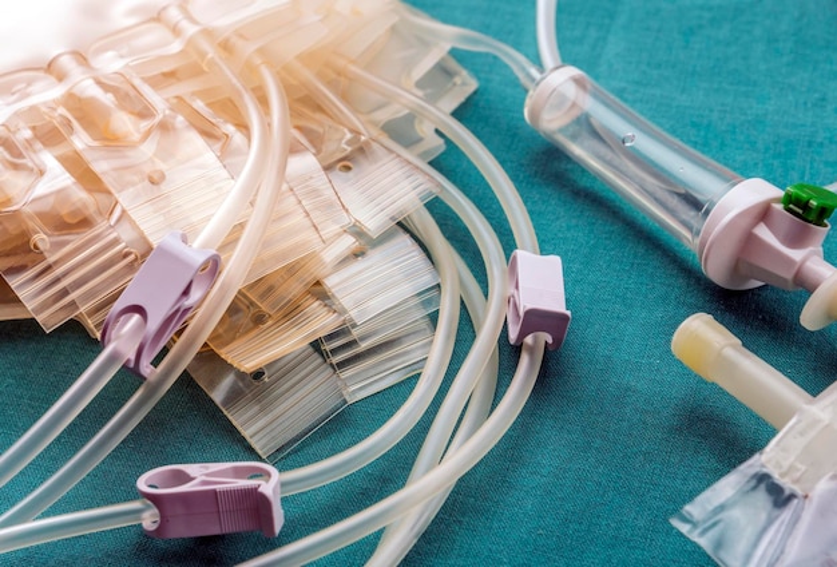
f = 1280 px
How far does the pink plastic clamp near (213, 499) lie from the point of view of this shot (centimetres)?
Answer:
27.9
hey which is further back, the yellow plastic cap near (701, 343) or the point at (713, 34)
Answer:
point at (713, 34)
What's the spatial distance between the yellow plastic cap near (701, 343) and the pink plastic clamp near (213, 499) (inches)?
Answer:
4.7
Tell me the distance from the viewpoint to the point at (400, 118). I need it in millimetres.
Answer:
384
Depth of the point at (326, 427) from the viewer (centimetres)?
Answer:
31.5
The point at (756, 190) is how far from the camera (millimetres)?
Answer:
318
